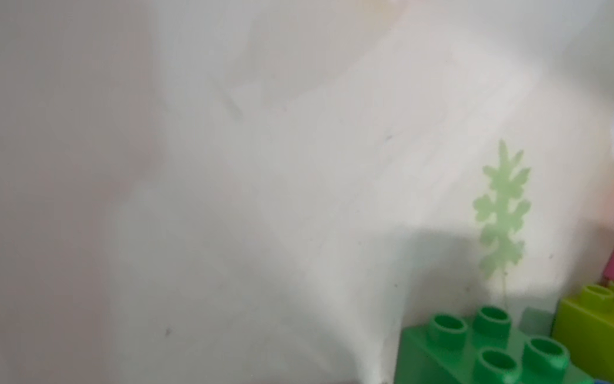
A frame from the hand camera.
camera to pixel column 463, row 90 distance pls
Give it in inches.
Depth: 3.6 in.
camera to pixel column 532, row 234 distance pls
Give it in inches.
Depth: 4.3 in.
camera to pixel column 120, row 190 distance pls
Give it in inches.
Depth: 2.8 in.
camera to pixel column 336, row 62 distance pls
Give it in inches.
Depth: 3.1 in.
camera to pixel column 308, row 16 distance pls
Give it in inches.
Depth: 3.0 in.
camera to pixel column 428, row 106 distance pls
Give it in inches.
Depth: 3.5 in.
